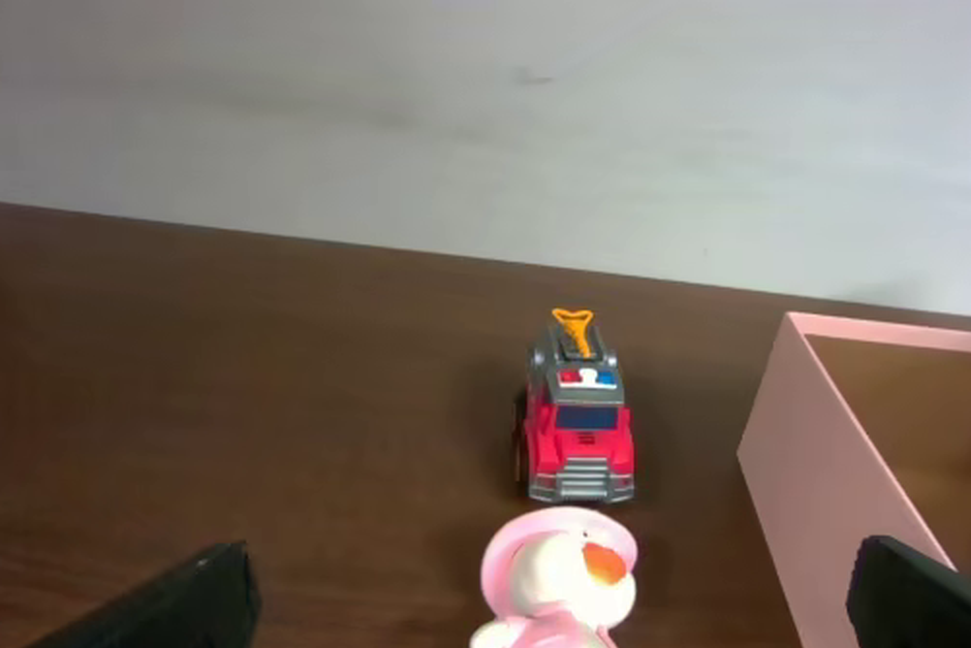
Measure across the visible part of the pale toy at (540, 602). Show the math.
Physical size ≈ 5.8 cm
Edge pixels: (489, 602), (632, 602)
Apparent size = 632 - 489 = 143 px
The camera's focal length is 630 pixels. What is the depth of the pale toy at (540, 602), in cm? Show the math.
Distance from the camera = focal length × physical size / apparent size = 630 × 5.8 / 143 = 25.6 cm
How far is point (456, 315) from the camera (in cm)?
52.1
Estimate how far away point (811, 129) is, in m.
0.557
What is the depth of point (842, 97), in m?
0.543
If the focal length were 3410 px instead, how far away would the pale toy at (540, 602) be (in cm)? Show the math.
Distance from the camera = focal length × physical size / apparent size = 3410 × 5.8 / 143 = 138.3 cm
